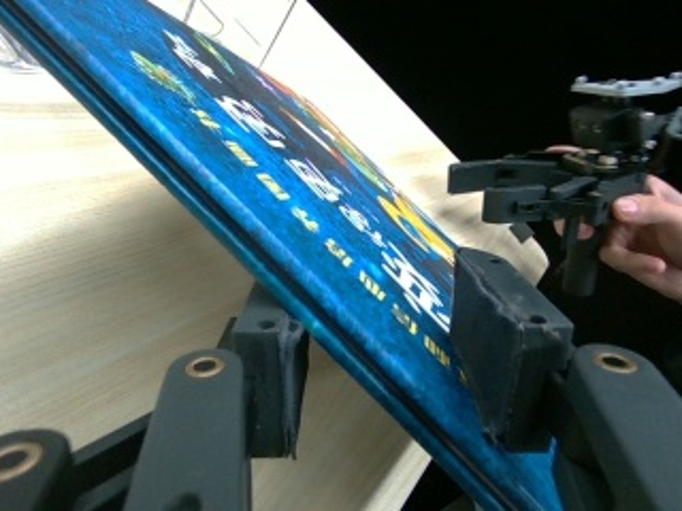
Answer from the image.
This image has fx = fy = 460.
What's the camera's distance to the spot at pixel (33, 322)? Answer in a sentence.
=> The camera is 15.2 cm from the spot at pixel (33, 322).
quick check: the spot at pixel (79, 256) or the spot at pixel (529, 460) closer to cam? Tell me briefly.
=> The spot at pixel (529, 460), by the look of it.
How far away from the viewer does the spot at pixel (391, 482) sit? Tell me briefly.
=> 19.4 cm, roughly.
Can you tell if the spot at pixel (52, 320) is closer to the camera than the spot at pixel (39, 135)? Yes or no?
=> Yes
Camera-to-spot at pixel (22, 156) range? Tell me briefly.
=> Maybe 18.9 cm.
